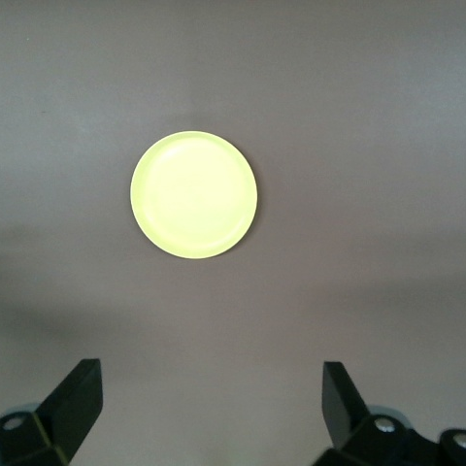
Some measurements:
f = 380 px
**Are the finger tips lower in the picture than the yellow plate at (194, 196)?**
Yes.

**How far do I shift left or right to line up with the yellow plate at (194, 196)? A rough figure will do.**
Left 5 centimeters.

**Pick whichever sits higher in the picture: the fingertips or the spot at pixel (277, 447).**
The fingertips.

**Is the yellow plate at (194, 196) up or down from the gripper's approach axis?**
Up.

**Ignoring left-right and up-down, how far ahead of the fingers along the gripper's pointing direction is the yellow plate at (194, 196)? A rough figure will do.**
Approx. 41 centimeters.

